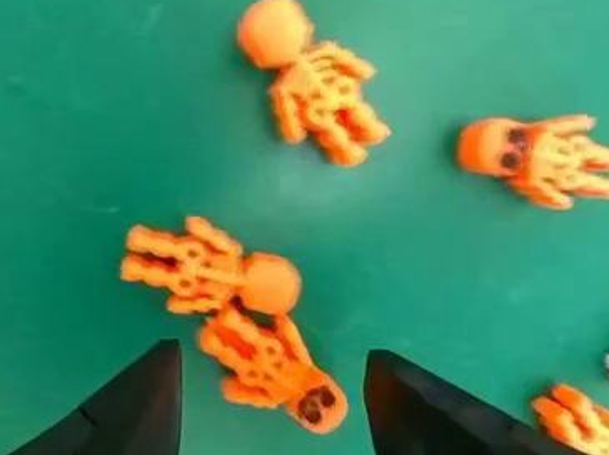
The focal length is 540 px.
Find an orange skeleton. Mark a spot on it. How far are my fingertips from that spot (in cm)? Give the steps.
Where the fingertips would meet: at (283, 369), depth ≈ 10.9 cm
Orange skeleton: at (321, 109), depth ≈ 10.5 cm
Ahead = object depth - fingertip depth = 10.5 - 10.9 = -0.4 cm
Right of the fingertips ≈ 0.7 cm
Down from the fingertips ≈ -5.1 cm
Straight-line distance = sqrt(ahead^2 + right^2 + down^2) = sqrt((-0.4)^2 + 0.7^2 + (-5.1)^2) = 5.2 cm
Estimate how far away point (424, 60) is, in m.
0.117
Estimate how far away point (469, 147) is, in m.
0.115
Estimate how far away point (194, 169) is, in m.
0.115
